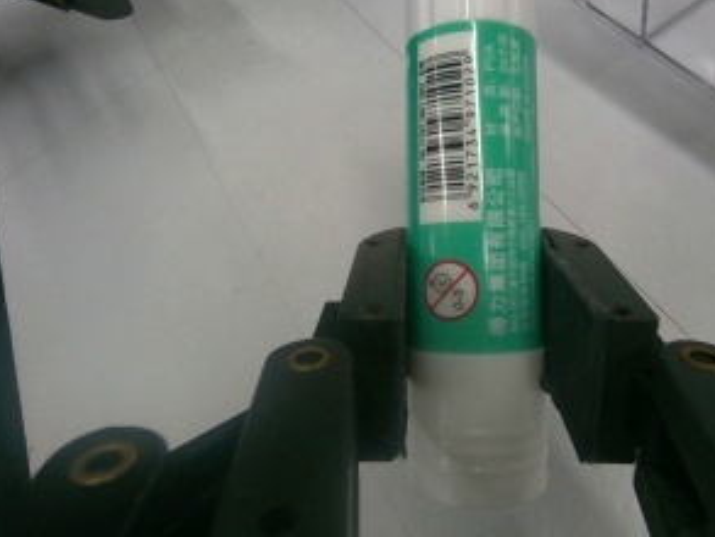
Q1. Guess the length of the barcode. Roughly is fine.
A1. It's 0.02 m long.

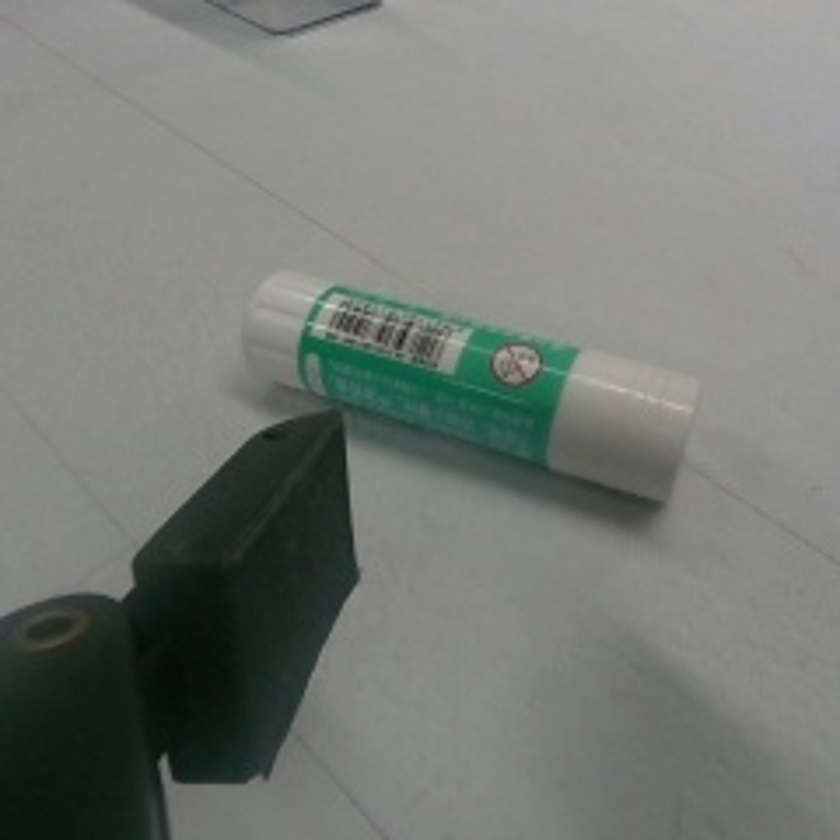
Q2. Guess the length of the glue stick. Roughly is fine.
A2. It's 0.10 m long.

